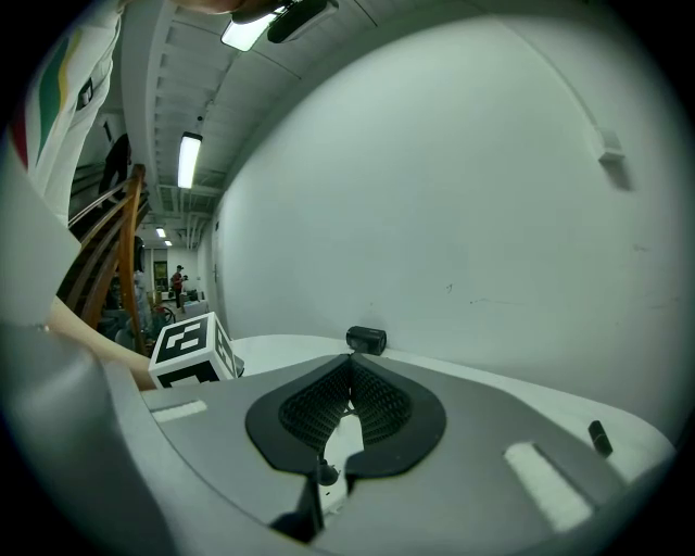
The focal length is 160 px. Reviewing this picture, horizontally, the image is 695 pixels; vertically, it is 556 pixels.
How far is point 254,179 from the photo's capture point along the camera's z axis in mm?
1153

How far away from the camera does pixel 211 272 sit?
2762mm

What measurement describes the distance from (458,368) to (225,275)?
7.987 feet

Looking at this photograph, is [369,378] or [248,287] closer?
[369,378]

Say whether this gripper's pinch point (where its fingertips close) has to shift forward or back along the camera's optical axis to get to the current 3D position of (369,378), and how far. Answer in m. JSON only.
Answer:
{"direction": "back", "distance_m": 0.023}

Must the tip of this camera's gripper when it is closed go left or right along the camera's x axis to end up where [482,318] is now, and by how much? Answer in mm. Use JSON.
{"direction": "right", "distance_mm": 336}

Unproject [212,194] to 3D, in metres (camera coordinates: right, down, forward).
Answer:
(-2.453, -1.429, 2.235)

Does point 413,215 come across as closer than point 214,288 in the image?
Yes

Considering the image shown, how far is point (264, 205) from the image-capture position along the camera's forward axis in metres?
1.011

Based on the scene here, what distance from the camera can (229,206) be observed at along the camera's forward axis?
5.527 feet

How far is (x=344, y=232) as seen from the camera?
1.927ft

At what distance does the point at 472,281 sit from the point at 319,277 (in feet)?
1.789

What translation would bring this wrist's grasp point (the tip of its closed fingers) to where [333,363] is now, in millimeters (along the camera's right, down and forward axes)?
(-3, 2, -13)

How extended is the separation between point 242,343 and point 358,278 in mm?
498

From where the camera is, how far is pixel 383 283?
50.4cm

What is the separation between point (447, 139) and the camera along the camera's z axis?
0.340 metres

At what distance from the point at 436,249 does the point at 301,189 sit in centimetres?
68.2

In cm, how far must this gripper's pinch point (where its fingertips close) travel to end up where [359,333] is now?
40.4

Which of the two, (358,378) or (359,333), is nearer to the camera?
(358,378)

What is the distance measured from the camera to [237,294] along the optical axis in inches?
59.43

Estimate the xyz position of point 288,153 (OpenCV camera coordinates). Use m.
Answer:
(-0.372, -0.736, 0.824)

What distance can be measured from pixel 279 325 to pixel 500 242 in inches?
42.88

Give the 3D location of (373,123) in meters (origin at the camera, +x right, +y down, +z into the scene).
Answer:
(0.087, -0.565, 0.476)

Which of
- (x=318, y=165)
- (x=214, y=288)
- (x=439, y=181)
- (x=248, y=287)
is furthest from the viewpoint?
(x=214, y=288)

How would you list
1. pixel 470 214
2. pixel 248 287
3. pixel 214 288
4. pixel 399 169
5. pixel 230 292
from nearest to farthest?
pixel 470 214
pixel 399 169
pixel 248 287
pixel 230 292
pixel 214 288

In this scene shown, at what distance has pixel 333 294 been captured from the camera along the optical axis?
2.089ft
